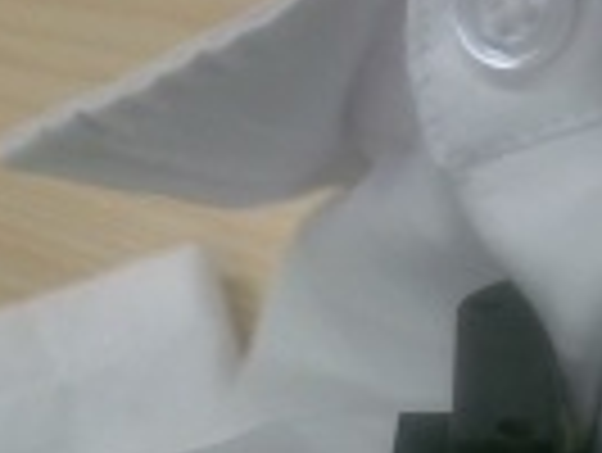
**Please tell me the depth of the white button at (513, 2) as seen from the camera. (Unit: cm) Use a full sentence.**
The white button at (513, 2) appears at a camera distance of 9.6 centimeters.

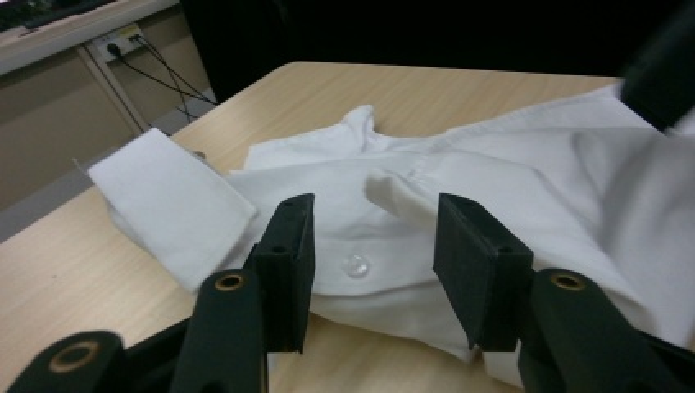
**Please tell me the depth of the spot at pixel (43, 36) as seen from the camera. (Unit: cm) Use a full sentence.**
The spot at pixel (43, 36) appears at a camera distance of 118.3 centimeters.

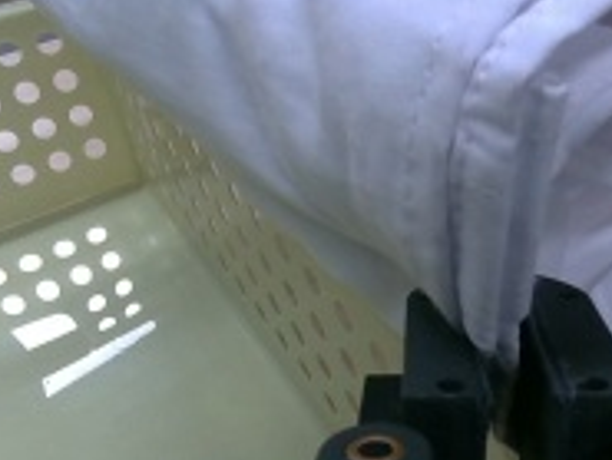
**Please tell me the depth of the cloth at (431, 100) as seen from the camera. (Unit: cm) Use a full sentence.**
The cloth at (431, 100) appears at a camera distance of 7.9 centimeters.

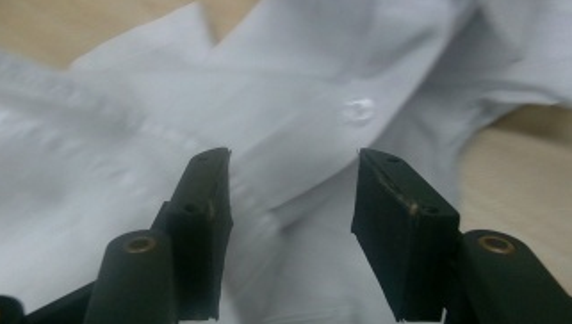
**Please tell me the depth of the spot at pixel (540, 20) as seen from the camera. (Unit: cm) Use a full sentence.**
The spot at pixel (540, 20) appears at a camera distance of 17.7 centimeters.

